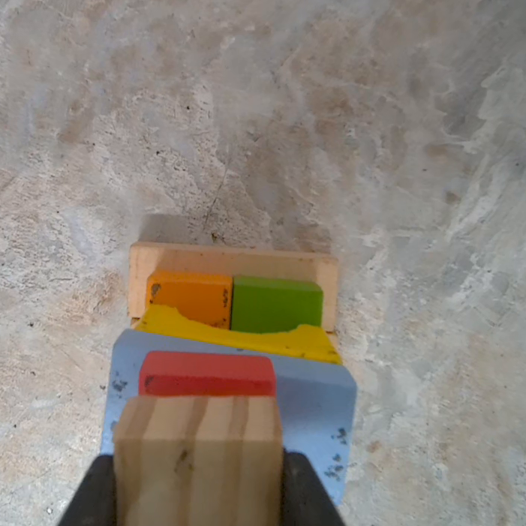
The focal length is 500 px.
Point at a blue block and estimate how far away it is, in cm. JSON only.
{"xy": [319, 402], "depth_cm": 12.1}
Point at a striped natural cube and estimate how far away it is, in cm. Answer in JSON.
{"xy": [196, 521], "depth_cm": 8.5}
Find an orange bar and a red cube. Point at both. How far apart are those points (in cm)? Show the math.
Orange bar: pixel (189, 299), depth ≈ 16.7 cm
Red cube: pixel (208, 376), depth ≈ 11.2 cm
Gap across the image ≈ 0.7 cm
Depth gap = 16.7 − 11.2 = 5.5 cm
Total distance = √(gap across the image² + depth gap²) = √(0.7² + 5.5²) = 5.5 cm
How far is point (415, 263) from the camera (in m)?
0.192
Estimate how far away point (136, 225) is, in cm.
19.8
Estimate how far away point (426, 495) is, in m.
0.195
